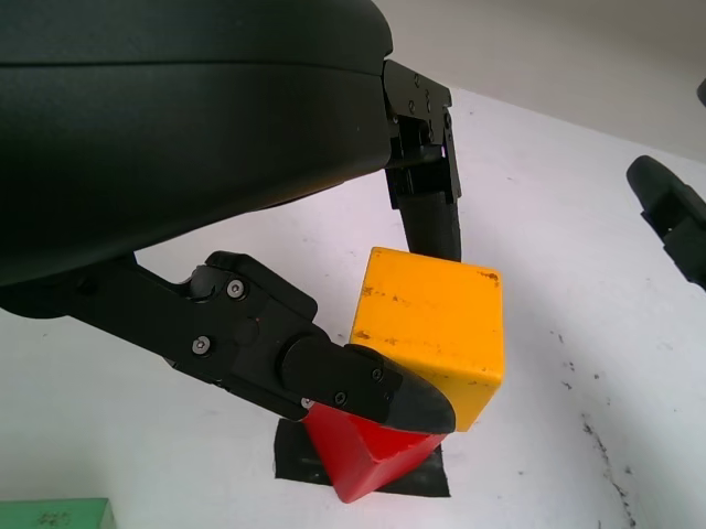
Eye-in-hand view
As the crow flies, the spot at (687,493) to the red block at (371,457) is 20.8 centimeters.
Measured from the camera, the spot at (547,182) is 45.4 centimeters away.
The red block at (371,457) has a depth from the camera of 15.8 centimeters.
